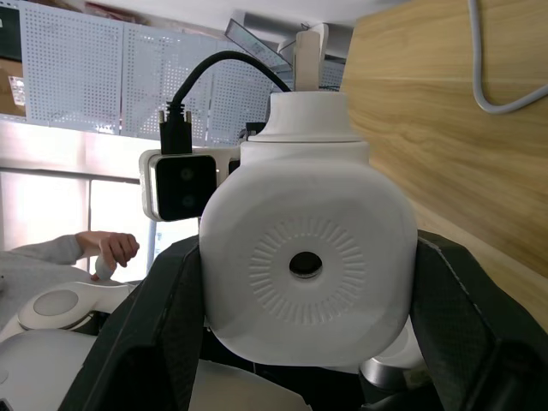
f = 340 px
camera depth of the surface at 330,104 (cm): 8.7
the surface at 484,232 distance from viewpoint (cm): 29.7
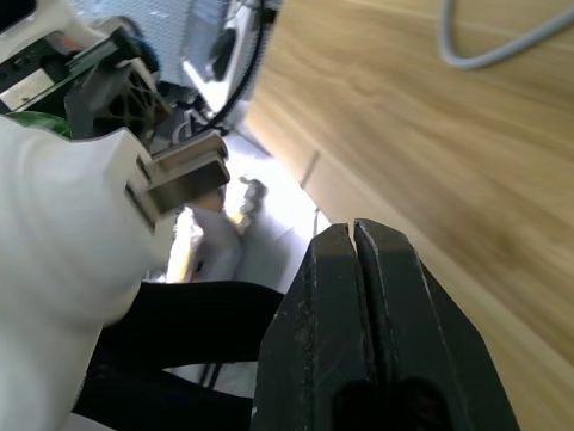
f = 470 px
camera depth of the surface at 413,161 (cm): 32.8
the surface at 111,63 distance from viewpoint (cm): 18.3
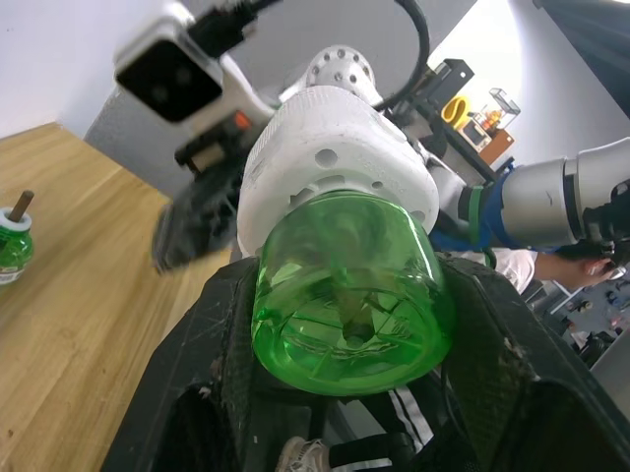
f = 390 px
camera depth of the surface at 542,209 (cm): 26.0
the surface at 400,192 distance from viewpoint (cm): 10.8
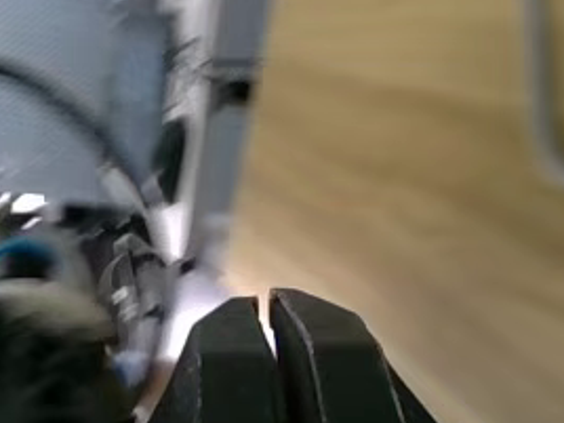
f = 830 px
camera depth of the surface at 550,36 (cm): 36.4
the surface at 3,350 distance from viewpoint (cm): 20.8
